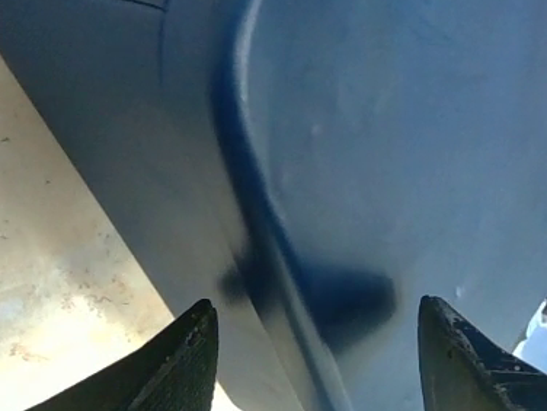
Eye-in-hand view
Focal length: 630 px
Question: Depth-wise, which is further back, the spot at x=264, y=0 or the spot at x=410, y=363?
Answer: That would be the spot at x=410, y=363.

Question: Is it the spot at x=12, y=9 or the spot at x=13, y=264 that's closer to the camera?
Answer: Going with the spot at x=12, y=9.

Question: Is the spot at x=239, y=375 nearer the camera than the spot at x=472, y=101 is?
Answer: no

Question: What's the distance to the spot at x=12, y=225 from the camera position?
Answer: The depth is 14.0 cm.

